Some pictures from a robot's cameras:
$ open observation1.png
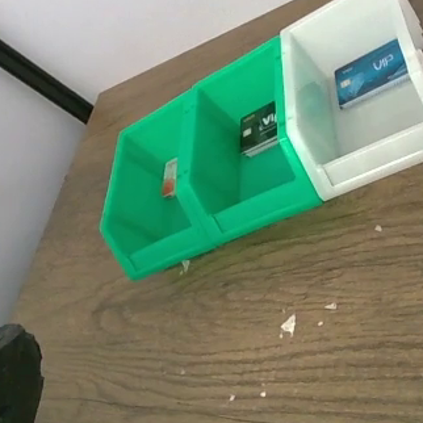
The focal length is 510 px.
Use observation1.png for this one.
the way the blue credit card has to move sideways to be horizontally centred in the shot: left.
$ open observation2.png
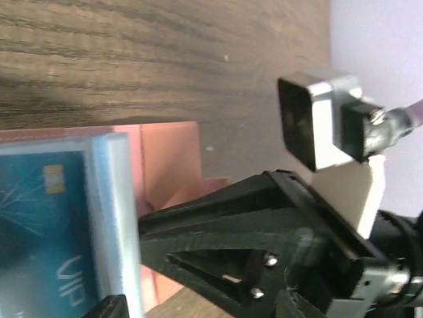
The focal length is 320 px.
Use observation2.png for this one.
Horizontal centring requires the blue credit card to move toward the right.
